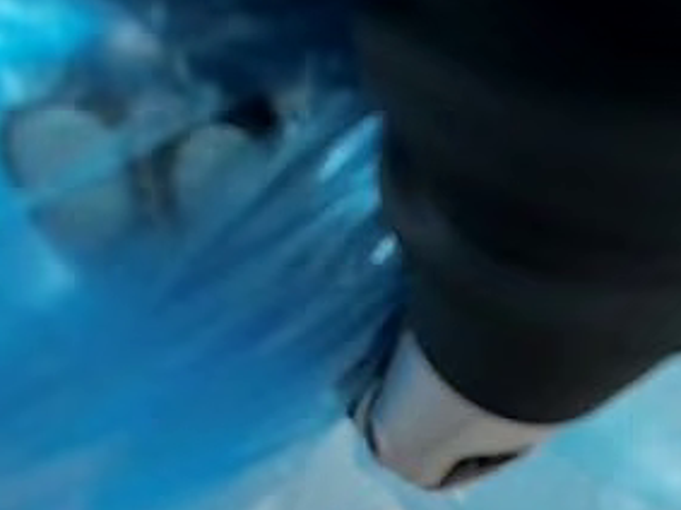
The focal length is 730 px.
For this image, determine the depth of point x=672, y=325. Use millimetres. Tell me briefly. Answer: Point x=672, y=325 sits 63 mm from the camera.
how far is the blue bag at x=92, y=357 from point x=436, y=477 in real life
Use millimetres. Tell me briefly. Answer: From point x=436, y=477 to the blue bag at x=92, y=357 it is 47 mm.
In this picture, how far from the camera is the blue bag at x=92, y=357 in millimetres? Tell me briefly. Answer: Measured from the camera, the blue bag at x=92, y=357 is 93 mm away.
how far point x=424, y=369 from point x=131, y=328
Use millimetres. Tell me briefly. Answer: The segment joining point x=424, y=369 and point x=131, y=328 has a length of 38 mm.
